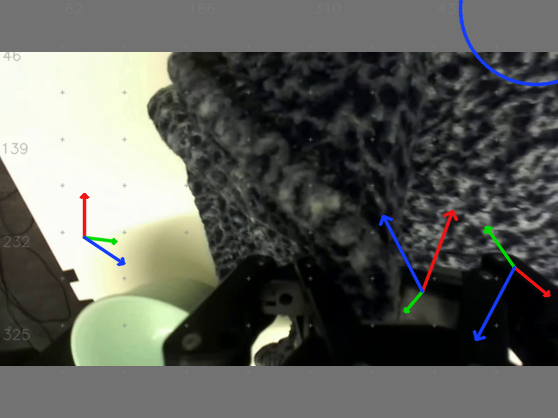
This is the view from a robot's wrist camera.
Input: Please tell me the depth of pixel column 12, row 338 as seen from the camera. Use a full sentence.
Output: Relative to the camera, pixel column 12, row 338 sits at a depth of 1.976 m.
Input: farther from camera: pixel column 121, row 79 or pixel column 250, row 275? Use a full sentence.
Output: Of pixel column 121, row 79 and pixel column 250, row 275, the one farther from the camera is pixel column 121, row 79.
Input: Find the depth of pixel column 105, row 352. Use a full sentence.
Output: The estimated depth of pixel column 105, row 352 from the camera is 0.327 m.
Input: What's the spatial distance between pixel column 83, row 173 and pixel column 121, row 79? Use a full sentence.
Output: Pixel column 83, row 173 and pixel column 121, row 79 are 0.112 m apart.
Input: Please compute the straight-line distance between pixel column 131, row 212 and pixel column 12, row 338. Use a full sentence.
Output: The estimated distance from pixel column 12, row 338 to pixel column 131, row 212 is 2.357 m.
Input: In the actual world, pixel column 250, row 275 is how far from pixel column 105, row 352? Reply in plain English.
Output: Straight-line distance, pixel column 250, row 275 to pixel column 105, row 352: 0.297 m.
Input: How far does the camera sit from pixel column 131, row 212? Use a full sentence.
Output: The distance from the camera to pixel column 131, row 212 is 0.335 m.
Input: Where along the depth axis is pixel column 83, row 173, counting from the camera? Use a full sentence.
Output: Pixel column 83, row 173 has a depth from the camera of 0.327 m.
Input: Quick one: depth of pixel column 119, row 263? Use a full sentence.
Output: The depth of pixel column 119, row 263 is 0.373 m.
